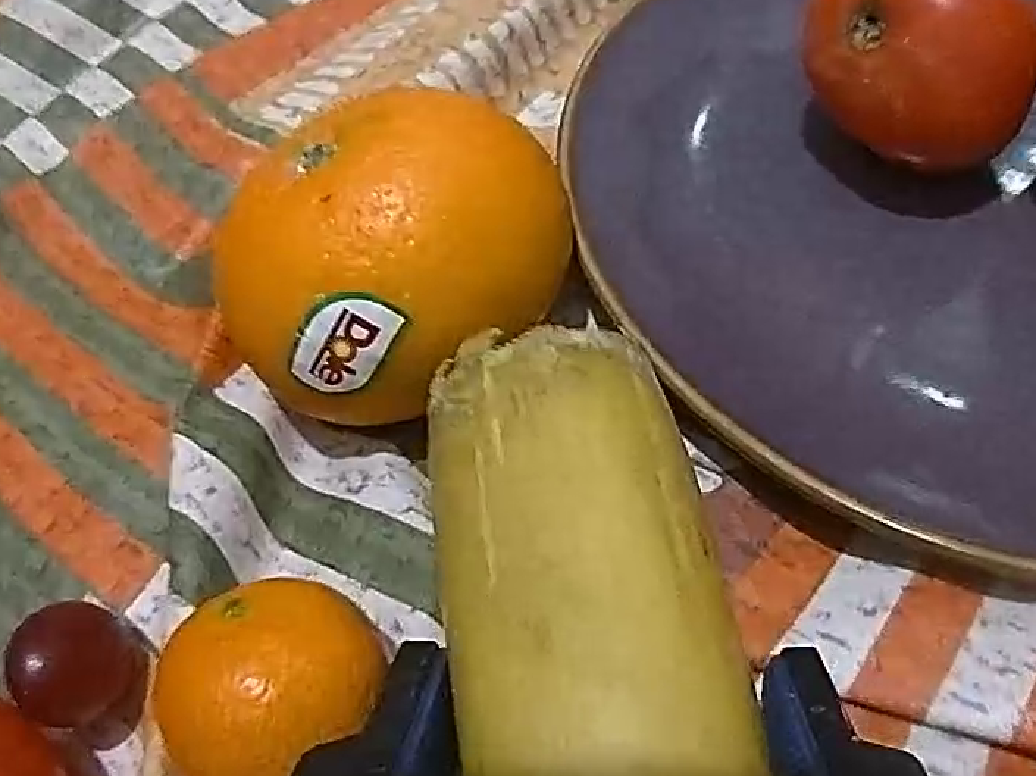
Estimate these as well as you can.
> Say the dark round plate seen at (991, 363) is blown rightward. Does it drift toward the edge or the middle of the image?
the edge
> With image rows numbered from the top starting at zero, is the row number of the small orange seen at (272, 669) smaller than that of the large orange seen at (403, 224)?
no
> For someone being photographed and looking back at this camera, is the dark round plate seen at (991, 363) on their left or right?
left
